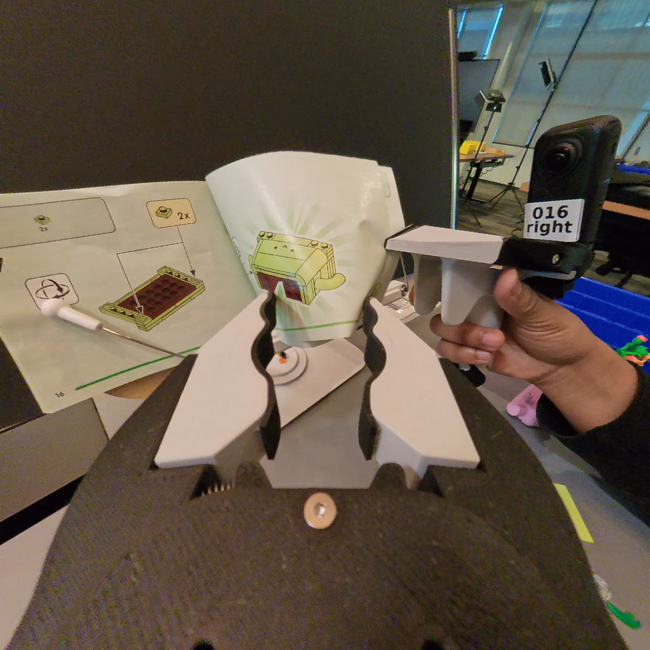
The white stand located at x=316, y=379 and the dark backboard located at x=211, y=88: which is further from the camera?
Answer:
the white stand
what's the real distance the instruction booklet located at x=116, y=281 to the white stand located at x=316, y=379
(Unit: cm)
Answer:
25.0 cm
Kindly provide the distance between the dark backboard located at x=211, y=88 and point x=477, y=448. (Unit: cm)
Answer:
21.8 cm
